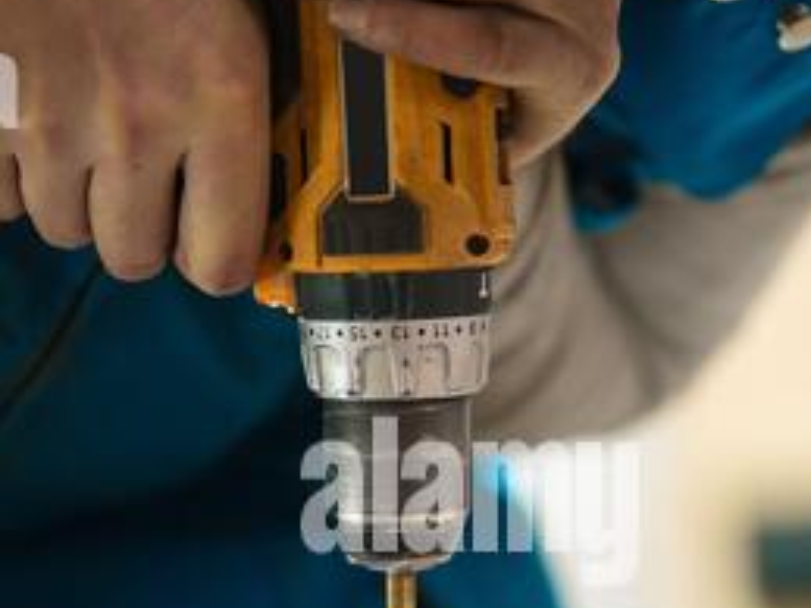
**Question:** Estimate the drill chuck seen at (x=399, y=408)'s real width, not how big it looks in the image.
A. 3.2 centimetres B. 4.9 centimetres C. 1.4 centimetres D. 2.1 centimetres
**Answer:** B

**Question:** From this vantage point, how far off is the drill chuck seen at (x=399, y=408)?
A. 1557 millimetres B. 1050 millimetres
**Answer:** B

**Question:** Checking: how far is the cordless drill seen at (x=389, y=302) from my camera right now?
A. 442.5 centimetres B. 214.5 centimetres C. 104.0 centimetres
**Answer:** C

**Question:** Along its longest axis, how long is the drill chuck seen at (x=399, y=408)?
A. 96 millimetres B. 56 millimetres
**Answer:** A

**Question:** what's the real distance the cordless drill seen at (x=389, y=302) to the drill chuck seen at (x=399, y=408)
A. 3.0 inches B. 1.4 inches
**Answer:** B

